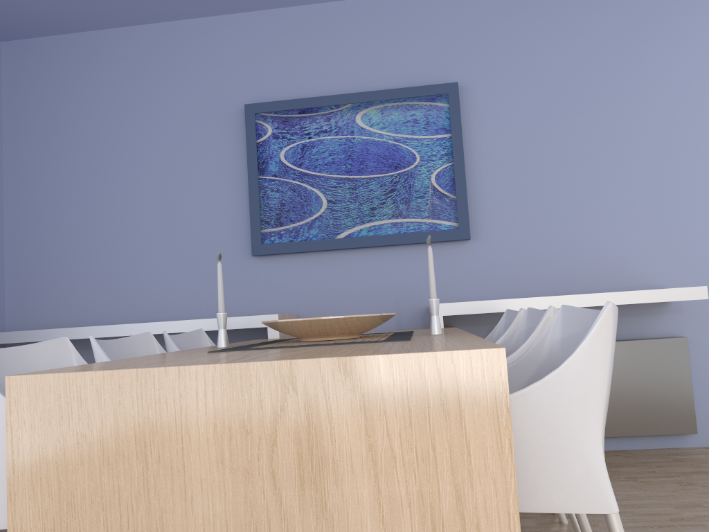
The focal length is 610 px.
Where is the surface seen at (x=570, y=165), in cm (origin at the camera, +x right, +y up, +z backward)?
(121, 57, -345)

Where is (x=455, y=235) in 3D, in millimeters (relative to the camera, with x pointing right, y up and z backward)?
(562, 168, -3427)

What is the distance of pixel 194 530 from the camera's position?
1.18 m

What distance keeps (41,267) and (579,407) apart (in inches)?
137

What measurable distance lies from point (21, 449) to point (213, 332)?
2.38 m

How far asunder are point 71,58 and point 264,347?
2.96 metres

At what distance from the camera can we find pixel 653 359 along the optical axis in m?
3.25

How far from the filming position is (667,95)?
342 centimetres

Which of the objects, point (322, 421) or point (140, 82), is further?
point (140, 82)

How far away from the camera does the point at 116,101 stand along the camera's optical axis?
12.5 feet

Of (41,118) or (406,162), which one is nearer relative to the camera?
(406,162)

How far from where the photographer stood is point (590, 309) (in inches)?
62.9

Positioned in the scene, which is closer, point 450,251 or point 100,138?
point 450,251

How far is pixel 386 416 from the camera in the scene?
116 centimetres

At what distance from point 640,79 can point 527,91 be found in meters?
0.62

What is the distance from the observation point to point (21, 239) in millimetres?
3804

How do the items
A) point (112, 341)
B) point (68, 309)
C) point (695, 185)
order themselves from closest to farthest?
point (112, 341)
point (695, 185)
point (68, 309)

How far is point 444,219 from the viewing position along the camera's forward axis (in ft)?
11.3

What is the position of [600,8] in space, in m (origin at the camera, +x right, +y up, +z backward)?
(1.40, 1.47, -3.50)

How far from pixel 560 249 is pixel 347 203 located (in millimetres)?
1223

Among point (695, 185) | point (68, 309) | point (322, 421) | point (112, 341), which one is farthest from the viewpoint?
point (68, 309)

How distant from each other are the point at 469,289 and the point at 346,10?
1815 millimetres

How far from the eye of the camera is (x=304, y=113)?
3587 mm
